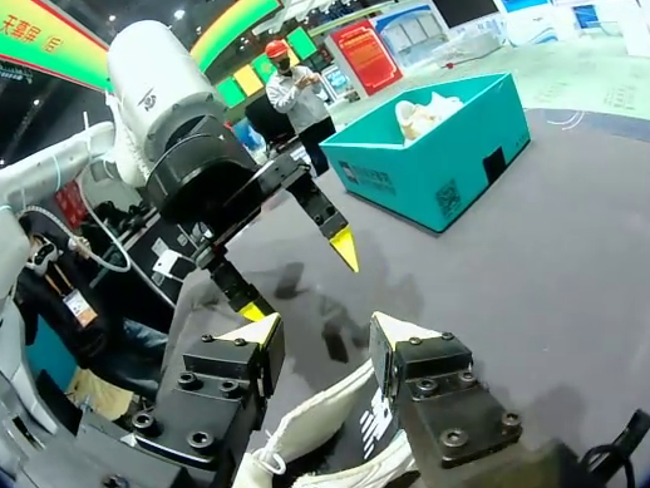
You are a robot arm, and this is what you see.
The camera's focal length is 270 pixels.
### Who's closer to the camera, the surface at (250,5) or the surface at (188,335)?
surface at (188,335)

### Which lies at a shorter distance from the camera: the surface at (452,99) or the surface at (482,334)?
surface at (482,334)

### Need depth of the surface at (525,275) from the camera. In centimeters, please.
22.7

